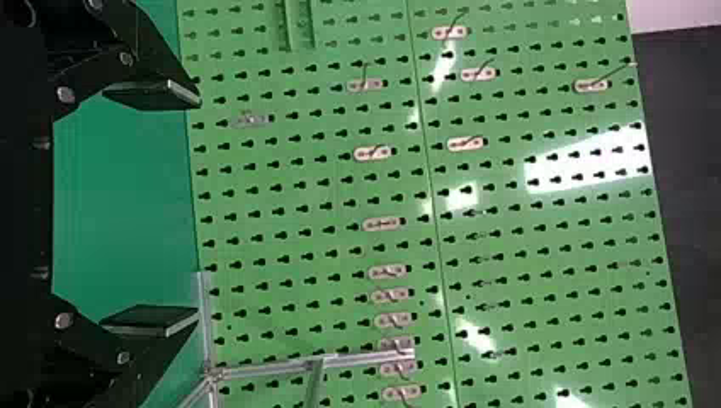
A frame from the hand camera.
Checking: how far is the surface at (434,340) from my camera right now? 76.2 centimetres
Work out how far the surface at (221,305) is from the camera's viewpoint. 74.9 centimetres
How far is the surface at (216,332) from me, looking through this camera? 74.6 centimetres
The surface at (378,102) is how far from the camera? 78.7 centimetres
Depth estimate for the surface at (674,337), please. 78.0 centimetres
